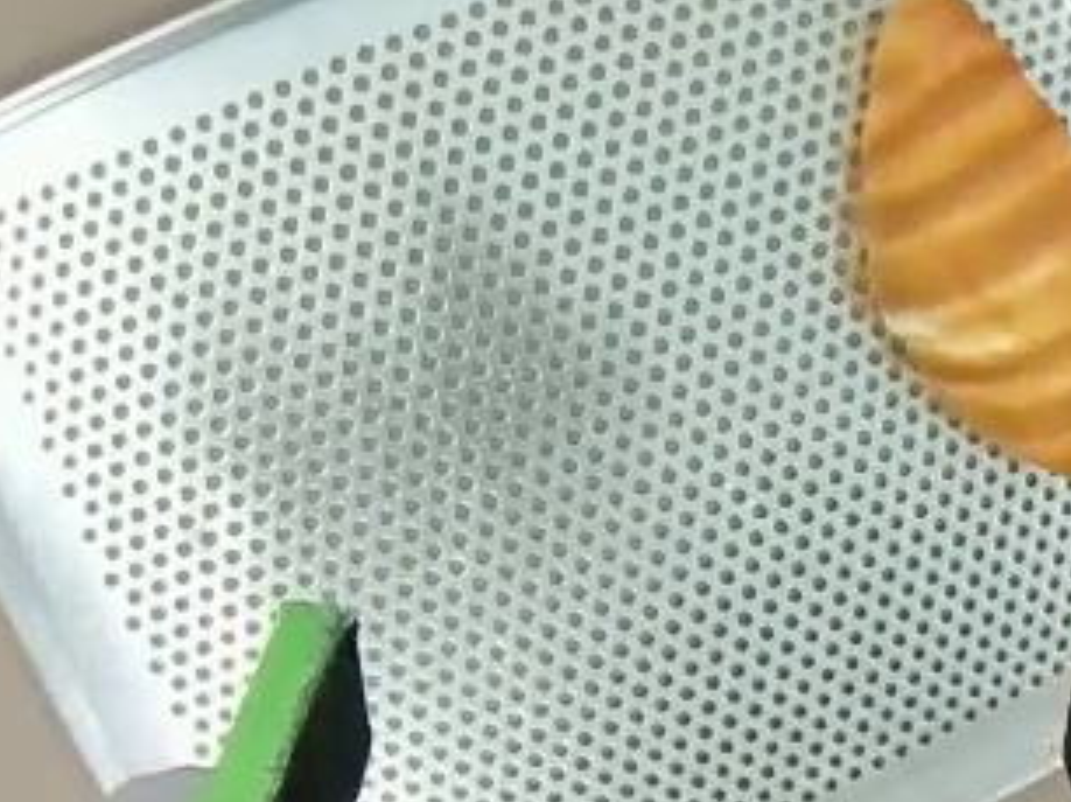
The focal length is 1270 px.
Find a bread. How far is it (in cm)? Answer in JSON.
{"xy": [988, 278], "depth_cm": 32.4}
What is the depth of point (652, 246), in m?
0.351
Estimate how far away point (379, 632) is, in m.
0.342
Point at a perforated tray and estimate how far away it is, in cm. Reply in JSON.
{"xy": [299, 358], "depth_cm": 33.3}
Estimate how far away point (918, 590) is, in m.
0.371
